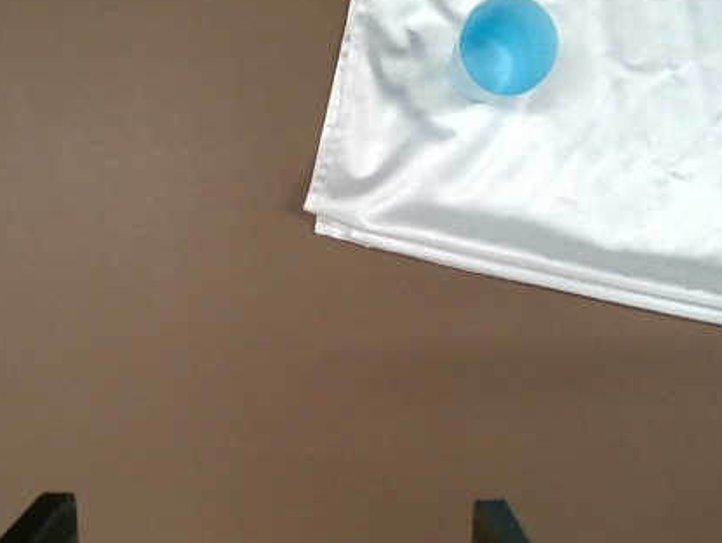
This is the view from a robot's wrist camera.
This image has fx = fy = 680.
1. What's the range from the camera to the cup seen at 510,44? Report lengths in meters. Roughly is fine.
Close to 0.58 m.
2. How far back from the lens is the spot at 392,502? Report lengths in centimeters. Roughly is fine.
Roughly 62 cm.
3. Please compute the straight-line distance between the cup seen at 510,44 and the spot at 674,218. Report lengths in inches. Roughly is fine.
approx 8 in
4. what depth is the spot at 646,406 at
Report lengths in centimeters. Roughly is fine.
Looks like 63 cm.
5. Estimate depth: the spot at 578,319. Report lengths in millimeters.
Its depth is about 619 mm.
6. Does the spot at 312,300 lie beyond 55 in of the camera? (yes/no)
No
